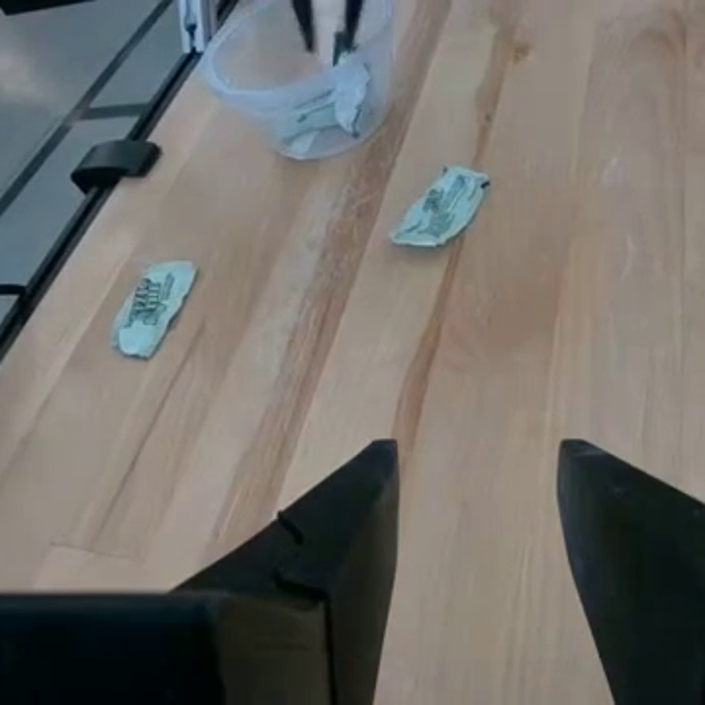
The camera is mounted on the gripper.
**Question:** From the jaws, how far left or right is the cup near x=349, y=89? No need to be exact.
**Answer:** Roughly 4 centimetres to the left.

